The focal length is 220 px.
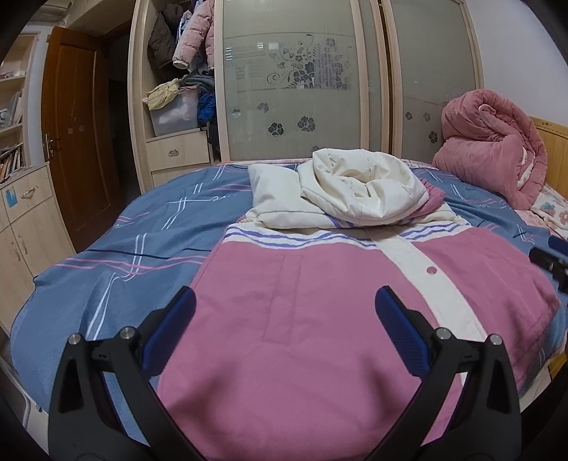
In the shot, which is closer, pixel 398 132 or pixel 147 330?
pixel 147 330

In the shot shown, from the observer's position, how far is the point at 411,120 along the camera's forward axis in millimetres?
1045

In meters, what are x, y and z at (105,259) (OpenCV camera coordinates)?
(-0.321, 0.060, 0.290)

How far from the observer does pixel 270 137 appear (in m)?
1.114

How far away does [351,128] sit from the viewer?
3.578ft

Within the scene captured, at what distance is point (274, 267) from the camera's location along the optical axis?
0.261 meters

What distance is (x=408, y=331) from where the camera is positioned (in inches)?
2.89

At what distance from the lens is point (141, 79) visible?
3.044ft

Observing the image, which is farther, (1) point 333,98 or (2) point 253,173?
(1) point 333,98

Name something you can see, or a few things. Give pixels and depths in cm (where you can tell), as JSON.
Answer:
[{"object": "blue bedsheet", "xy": [107, 262], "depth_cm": 28.2}, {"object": "brown door", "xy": [75, 142]}, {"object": "low cabinet", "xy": [25, 227]}]

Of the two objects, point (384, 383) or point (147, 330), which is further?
point (384, 383)

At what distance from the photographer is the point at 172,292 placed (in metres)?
0.224

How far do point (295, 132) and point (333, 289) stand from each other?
105.2cm

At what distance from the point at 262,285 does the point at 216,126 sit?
1.119 meters

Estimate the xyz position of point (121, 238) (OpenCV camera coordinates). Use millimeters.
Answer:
(-371, 29, 397)

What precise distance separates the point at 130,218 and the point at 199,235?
14.13 inches

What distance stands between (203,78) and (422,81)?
1316 mm

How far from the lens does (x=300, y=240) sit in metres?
0.343
